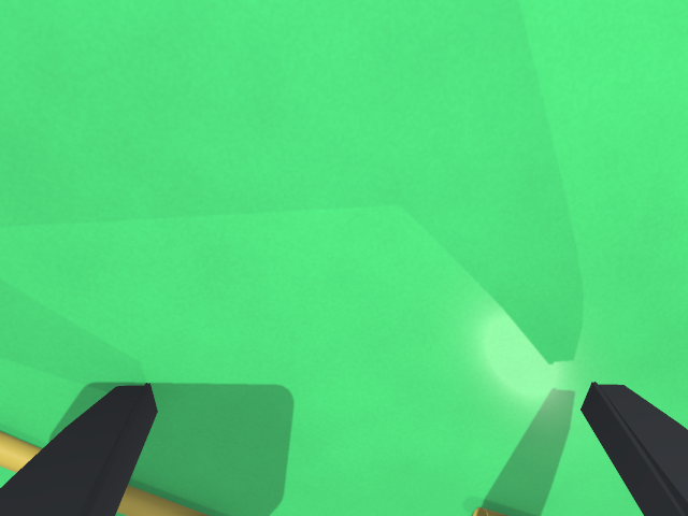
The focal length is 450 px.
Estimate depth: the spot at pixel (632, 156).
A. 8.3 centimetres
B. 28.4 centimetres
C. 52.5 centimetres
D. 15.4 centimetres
A

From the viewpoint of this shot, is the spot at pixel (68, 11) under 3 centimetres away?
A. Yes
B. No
B

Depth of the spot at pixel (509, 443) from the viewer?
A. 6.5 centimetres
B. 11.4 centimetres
B

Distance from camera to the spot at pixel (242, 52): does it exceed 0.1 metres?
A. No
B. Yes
A

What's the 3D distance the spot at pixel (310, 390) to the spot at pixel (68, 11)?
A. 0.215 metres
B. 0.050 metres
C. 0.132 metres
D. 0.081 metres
D

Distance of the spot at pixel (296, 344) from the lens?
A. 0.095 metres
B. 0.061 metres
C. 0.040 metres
A

